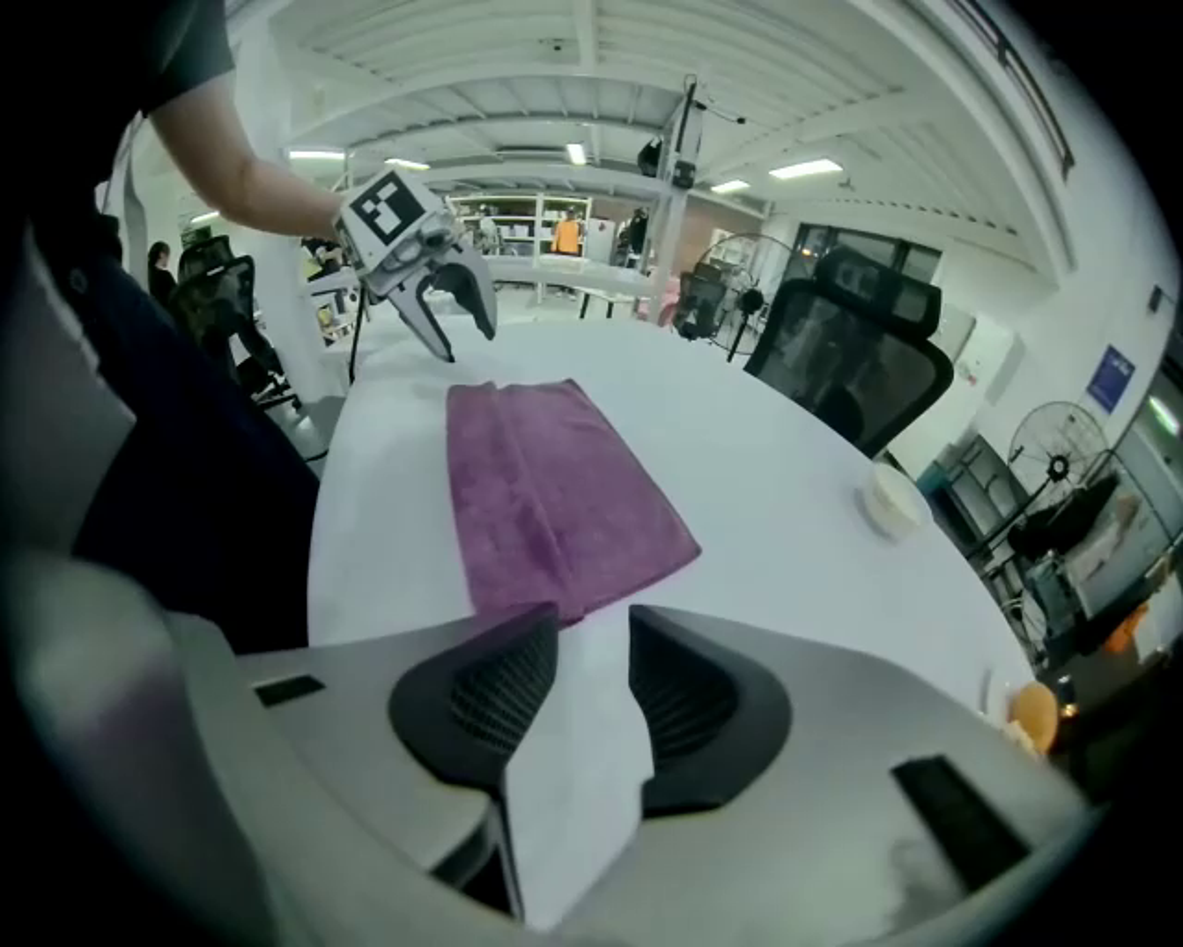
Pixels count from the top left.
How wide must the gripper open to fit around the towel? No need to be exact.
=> approximately 18 centimeters
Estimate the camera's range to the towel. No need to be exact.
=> approximately 22 centimeters
